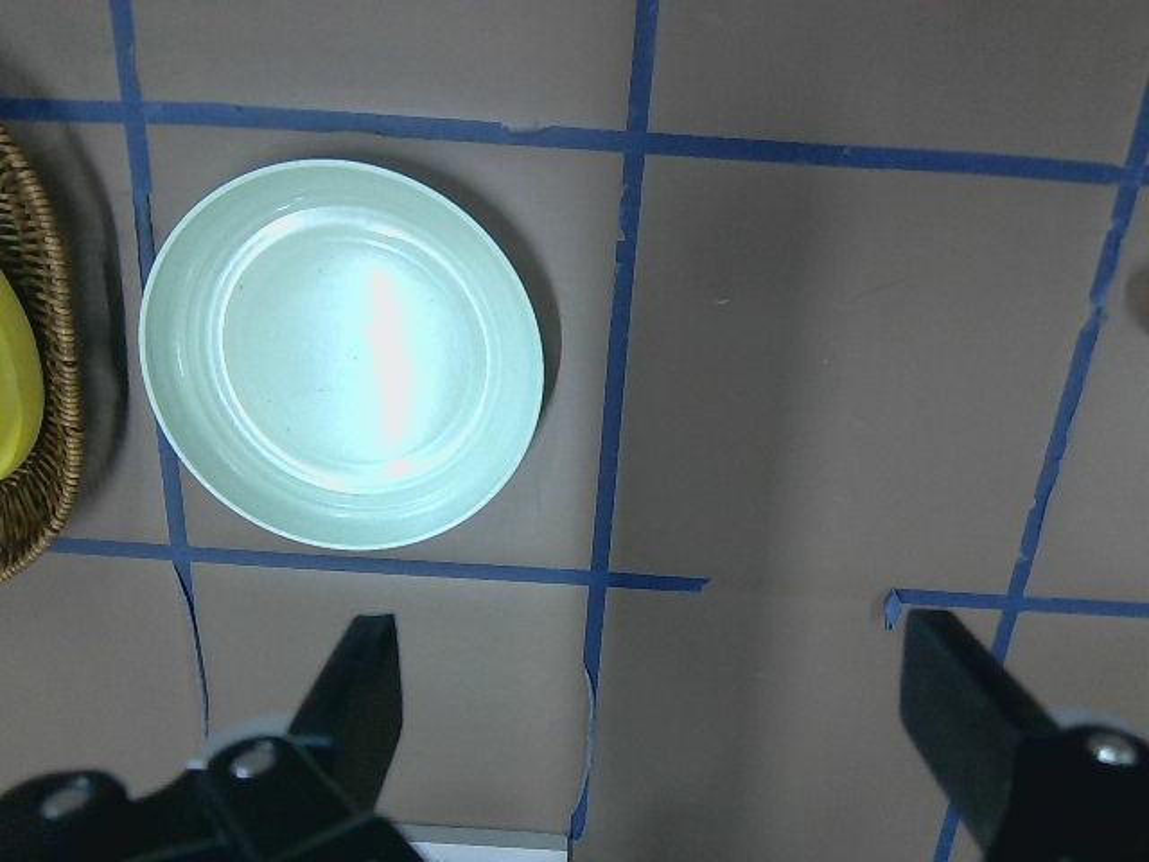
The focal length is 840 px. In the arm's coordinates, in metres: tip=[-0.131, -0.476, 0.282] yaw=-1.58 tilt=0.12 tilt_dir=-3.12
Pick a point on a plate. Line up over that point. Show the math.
Plate: at (342, 351)
Spot straight below the gripper: (620, 327)
Gap right in the image: about -0.140 m
Gap up in the image: about -0.008 m
Image right, in the arm's axes = (cos(yaw), sin(yaw)) = (cos(-1.58), sin(-1.58)) = (-0.009, -1.000)
Image up, in the arm's axes = (-sin(yaw), cos(yaw)) = (1.000, -0.009)
Move = gap right * image right + gap up * image up = -0.140 * (-0.009, -1.000) + (-0.008) * (1.000, -0.009) = (-0.007, 0.140) m
New position = tip + move = (-0.131, -0.476) + (-0.007, 0.140) = (-0.138, -0.336) m
Length of the move = sqrt((-0.007)^2 + 0.140^2) = 0.140 m
Lined up already (within 0.02 m)? 0.140 >= 0.02, so no
